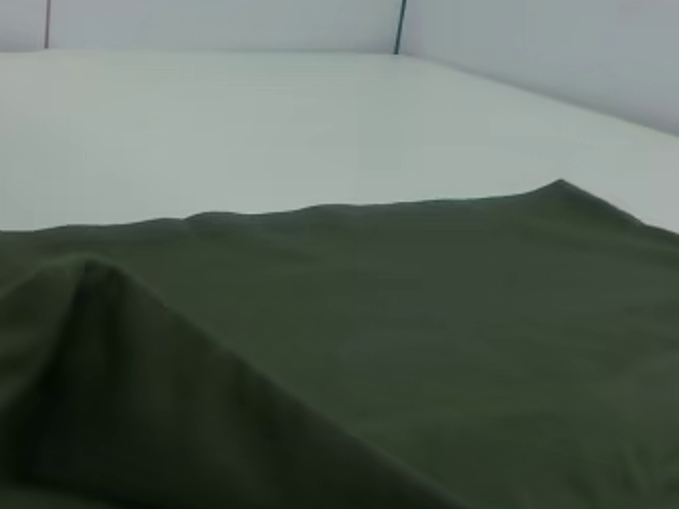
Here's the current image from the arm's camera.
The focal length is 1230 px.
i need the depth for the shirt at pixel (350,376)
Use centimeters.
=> 44.3 cm
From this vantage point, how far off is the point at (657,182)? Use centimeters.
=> 84.2 cm
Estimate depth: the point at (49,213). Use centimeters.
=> 57.9 cm
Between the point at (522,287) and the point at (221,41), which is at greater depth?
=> the point at (221,41)
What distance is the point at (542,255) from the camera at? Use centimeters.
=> 62.3 cm
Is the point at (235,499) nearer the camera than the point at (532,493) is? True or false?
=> true
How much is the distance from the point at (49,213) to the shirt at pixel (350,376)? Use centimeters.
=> 20.7 cm
